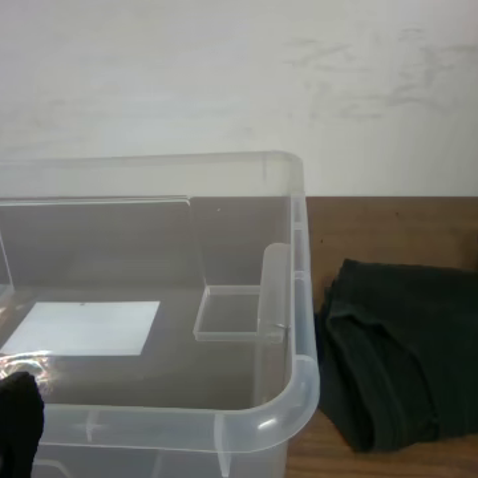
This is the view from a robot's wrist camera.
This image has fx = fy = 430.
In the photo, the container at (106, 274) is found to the left of the gripper.
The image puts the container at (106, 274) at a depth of 432 mm.
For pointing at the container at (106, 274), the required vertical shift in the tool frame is down.
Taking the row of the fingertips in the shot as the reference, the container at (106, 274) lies above it.
